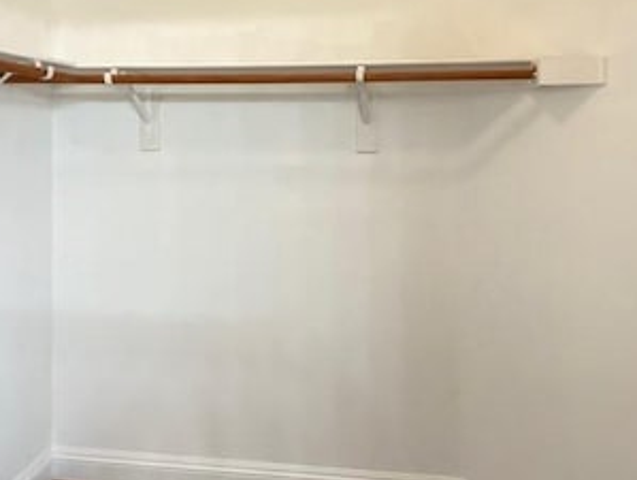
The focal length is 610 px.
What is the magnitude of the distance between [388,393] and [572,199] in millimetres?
918

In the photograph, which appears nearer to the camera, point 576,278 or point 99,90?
point 576,278

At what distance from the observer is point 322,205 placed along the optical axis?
2101 mm

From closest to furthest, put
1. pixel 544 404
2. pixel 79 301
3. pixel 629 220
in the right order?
1. pixel 629 220
2. pixel 544 404
3. pixel 79 301

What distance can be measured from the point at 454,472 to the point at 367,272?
2.40 feet

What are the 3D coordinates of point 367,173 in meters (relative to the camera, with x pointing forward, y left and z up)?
(2.06, -0.17, 0.24)

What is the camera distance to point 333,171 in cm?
207

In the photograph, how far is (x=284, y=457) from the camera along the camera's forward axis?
2.28m

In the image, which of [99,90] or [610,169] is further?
[99,90]

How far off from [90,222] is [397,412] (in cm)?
127

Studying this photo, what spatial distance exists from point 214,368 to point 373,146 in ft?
3.18

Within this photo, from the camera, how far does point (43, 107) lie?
84.1 inches

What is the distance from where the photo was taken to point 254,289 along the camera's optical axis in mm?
2190

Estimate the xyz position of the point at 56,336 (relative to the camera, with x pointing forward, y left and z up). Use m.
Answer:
(2.32, 0.96, -0.33)

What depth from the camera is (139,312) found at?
2.27 meters

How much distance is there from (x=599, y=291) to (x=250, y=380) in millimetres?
1202

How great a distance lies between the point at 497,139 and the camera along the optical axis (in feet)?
6.19

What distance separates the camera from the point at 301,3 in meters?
1.98

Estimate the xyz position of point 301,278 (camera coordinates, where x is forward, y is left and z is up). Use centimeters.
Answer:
(216, 6, -12)

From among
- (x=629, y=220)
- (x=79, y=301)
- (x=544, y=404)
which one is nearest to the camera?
(x=629, y=220)

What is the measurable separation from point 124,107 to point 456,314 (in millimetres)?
1365

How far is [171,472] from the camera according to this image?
235 centimetres

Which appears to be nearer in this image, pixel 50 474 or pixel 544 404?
pixel 544 404
